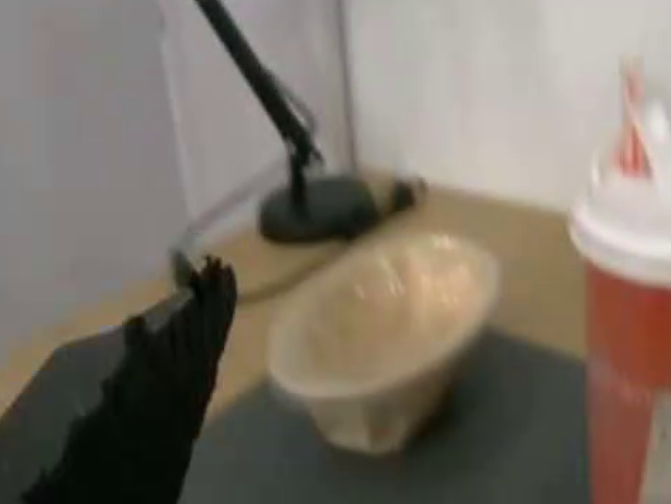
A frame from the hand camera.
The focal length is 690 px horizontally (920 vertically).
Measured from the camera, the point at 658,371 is 26.9 centimeters away.
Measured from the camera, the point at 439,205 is 88.2 centimeters away.
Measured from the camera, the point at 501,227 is 80.0 centimeters away.
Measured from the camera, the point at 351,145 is 106.0 centimeters away.
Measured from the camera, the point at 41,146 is 112.2 centimeters away.
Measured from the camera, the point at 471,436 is 49.2 centimeters away.
